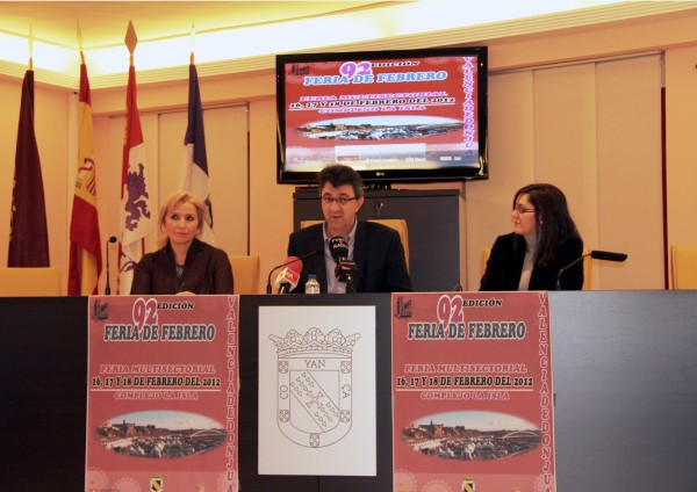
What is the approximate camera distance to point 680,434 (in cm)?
223

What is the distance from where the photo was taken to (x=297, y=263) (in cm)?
299

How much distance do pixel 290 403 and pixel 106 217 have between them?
17.4 ft

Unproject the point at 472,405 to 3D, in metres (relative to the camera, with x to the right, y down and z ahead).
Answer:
(0.31, 0.41, 2.31)

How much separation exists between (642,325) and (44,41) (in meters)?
5.68

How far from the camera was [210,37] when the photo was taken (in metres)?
6.64

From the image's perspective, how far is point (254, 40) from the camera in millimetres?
6492

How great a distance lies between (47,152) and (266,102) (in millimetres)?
1818

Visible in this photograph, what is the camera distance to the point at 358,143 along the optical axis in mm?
5652

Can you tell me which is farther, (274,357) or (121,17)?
(121,17)

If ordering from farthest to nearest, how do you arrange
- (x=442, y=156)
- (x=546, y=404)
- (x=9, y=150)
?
(x=9, y=150), (x=442, y=156), (x=546, y=404)

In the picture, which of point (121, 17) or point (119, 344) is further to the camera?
point (121, 17)

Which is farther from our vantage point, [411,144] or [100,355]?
[411,144]

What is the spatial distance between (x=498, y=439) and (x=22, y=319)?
1344 mm

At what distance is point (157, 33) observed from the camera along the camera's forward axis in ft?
21.7

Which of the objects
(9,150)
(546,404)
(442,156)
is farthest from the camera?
(9,150)

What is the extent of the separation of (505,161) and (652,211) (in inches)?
38.0

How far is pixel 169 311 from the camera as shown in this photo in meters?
2.46

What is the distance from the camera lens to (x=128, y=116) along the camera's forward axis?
5973 mm

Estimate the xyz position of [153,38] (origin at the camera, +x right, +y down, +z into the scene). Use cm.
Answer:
(-145, -154, 676)

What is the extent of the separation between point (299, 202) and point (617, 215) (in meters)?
1.95

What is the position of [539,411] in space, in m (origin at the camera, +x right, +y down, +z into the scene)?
(0.48, 0.41, 2.27)

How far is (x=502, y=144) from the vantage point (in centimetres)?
589
